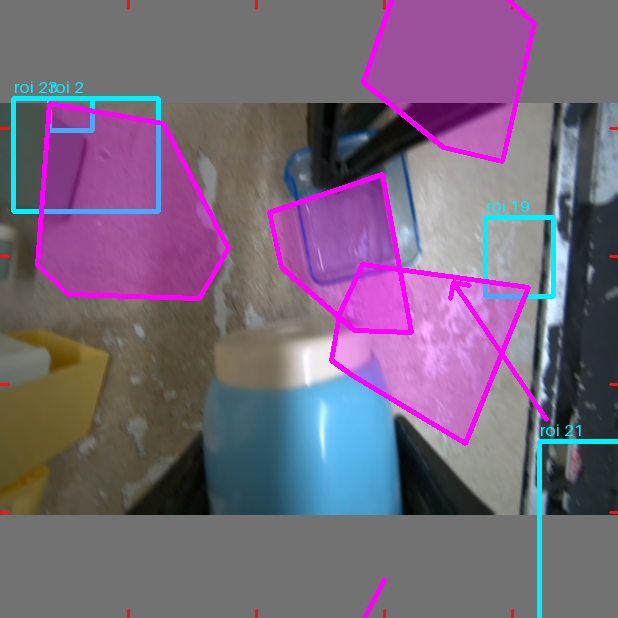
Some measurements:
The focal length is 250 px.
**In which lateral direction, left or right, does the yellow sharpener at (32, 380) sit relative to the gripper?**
Left for the yellow sharpener at (32, 380).

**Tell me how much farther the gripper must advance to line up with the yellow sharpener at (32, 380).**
About 16 millimeters.

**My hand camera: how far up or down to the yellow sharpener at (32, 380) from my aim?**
Around 8 millimeters up, I think.

